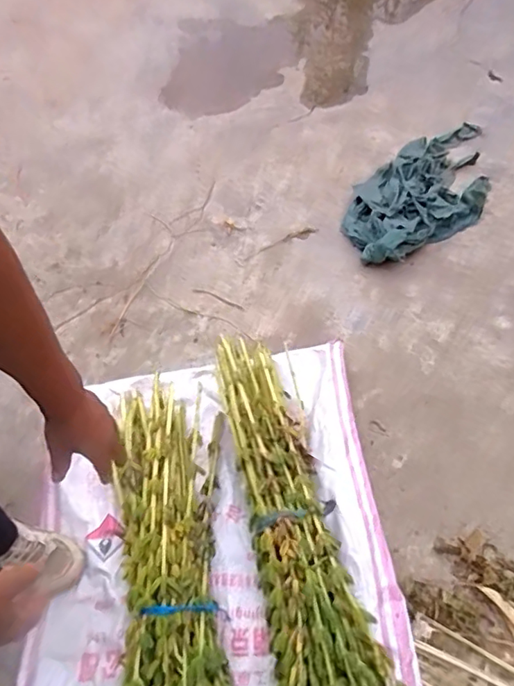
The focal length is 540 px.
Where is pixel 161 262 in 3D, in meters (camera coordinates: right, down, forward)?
(-0.233, -0.196, 1.312)

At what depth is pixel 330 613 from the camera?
29.95 inches

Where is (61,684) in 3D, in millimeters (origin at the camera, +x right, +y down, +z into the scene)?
(-299, 521, 835)

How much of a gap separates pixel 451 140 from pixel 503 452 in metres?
0.881

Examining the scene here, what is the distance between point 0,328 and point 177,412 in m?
0.648

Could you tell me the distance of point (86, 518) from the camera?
0.974 metres

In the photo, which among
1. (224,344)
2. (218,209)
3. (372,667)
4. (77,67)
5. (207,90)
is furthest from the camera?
(77,67)

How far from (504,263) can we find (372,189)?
36.5 centimetres

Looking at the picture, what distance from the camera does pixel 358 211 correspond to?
1321 mm

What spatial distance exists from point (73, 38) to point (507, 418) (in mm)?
1932

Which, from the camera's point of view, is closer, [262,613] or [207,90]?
[262,613]

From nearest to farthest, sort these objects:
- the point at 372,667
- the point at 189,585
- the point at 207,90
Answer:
1. the point at 372,667
2. the point at 189,585
3. the point at 207,90

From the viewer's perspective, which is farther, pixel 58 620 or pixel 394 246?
pixel 394 246

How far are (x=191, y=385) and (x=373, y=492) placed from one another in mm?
413

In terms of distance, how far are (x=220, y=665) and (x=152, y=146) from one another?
4.356ft

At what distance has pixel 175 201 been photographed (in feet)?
4.633

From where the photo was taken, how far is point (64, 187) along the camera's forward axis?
1.604m

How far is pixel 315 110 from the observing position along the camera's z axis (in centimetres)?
155.7

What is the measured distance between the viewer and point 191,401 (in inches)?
43.25

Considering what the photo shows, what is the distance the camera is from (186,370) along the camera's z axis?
1132 mm

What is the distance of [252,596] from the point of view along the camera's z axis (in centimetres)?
89.1

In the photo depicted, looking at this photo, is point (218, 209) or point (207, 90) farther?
point (207, 90)

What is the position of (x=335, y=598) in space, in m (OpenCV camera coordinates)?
(0.113, 0.367, 0.783)
